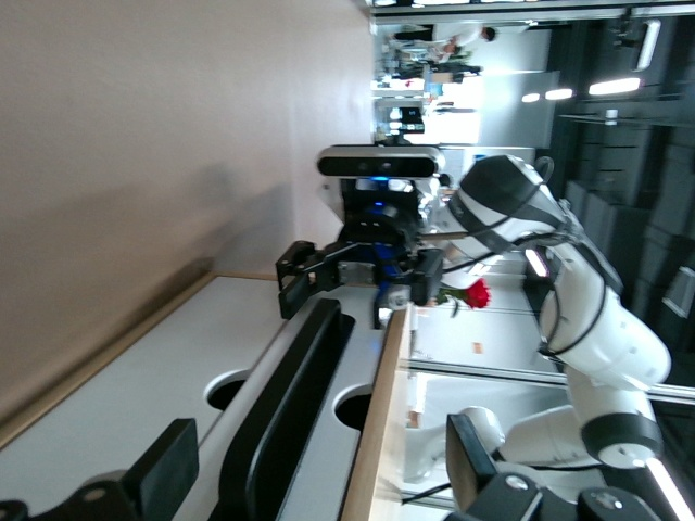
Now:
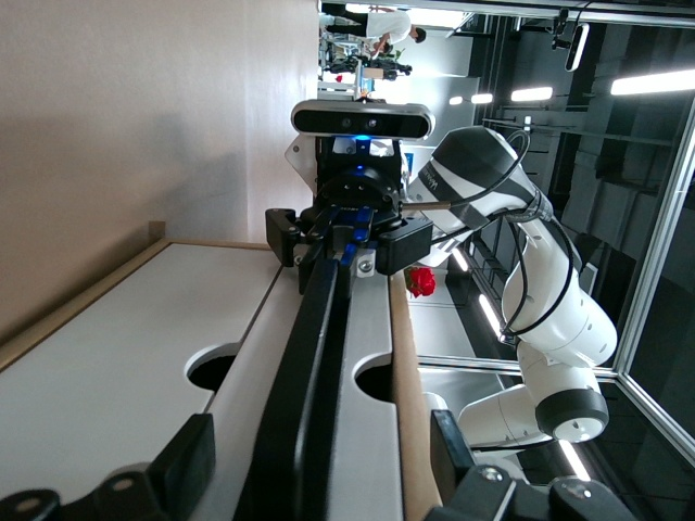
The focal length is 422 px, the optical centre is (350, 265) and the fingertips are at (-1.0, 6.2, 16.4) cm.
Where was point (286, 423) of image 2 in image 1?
[250, 441]
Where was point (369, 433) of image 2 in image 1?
[332, 454]
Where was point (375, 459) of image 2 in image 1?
[329, 476]
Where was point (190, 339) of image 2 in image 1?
[215, 365]
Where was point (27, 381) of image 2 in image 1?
[92, 398]
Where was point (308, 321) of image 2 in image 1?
[293, 358]
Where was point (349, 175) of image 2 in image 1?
[366, 212]
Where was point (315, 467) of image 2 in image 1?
[276, 479]
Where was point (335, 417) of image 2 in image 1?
[307, 438]
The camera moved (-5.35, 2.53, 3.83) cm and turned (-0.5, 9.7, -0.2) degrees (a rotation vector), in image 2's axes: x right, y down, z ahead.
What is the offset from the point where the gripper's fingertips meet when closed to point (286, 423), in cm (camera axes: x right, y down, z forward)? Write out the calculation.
Match in image 1: (250, 441)
Lens distortion: small
With the camera's turn undone = (250, 441) rotated by (0.5, -9.7, 0.2) degrees = (170, 446)
Disparity in x = 170 - 286 = -116 px
Pixels from centre = 170 - 350 = -180 px
Depth = (focal length * move right - pixels from centre * move ahead) / disparity = (422 * (-5.35) - (-180) * 3.83) / (-116) = (-2257.7 - (-689.4)) / (-116) = -1568.3 / (-116) = 13.5 cm
Right of the camera = (x - centre x) * depth / focal length = (286 - 350) * 13.5 / 422 = -2.0 cm
Down from the camera = (y - centre y) * depth / focal length = (423 - 265) * 13.5 / 422 = 5.1 cm
From the fingertips = (right, down, depth) - fingertips = (-2.0, 5.1, 13.5) - (-1.0, 6.2, 16.4) = (-1.0, -1.1, -2.9) cm
Between the fingers? maybe
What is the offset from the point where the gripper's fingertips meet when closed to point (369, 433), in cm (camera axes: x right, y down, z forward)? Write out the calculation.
Match in image 1: (332, 454)
Lens distortion: small
With the camera's turn undone = (332, 454) rotated by (0.5, -9.7, 0.2) degrees = (259, 454)
Disparity in x = 259 - 369 = -110 px
Pixels from centre = 259 - 350 = -91 px
Depth = (focal length * move right - pixels from centre * move ahead) / disparity = (422 * (-5.35) - (-91) * 3.83) / (-110) = (-2257.7 - (-348.53)) / (-110) = -1909.17 / (-110) = 17.4 cm
Right of the camera = (x - centre x) * depth / focal length = (369 - 350) * 17.4 / 422 = 0.8 cm
Down from the camera = (y - centre y) * depth / focal length = (433 - 265) * 17.4 / 422 = 6.9 cm
From the fingertips = (right, down, depth) - fingertips = (0.8, 6.9, 17.4) - (-1.0, 6.2, 16.4) = (1.8, 0.7, 1.0) cm
Between the fingers? maybe
